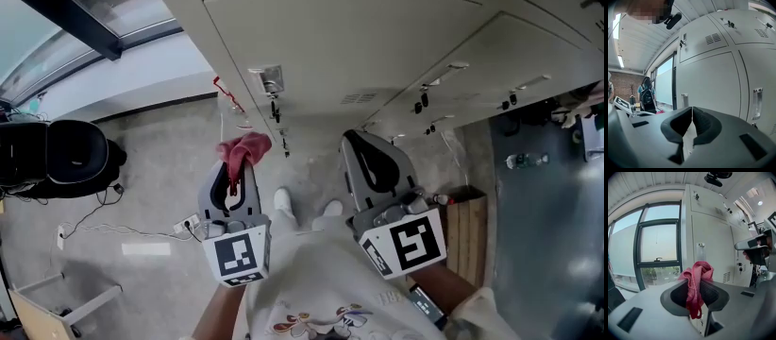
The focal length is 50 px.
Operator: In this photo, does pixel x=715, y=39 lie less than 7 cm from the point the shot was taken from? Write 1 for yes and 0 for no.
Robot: 0
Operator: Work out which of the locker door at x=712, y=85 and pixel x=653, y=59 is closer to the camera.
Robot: locker door at x=712, y=85
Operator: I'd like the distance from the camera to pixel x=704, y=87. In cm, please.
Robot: 19.0
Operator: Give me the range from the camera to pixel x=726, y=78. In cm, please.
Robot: 15.0
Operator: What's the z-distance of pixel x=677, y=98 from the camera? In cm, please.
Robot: 26.3
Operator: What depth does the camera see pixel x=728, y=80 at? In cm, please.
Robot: 14.6
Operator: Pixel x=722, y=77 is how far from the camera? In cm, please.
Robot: 15.7
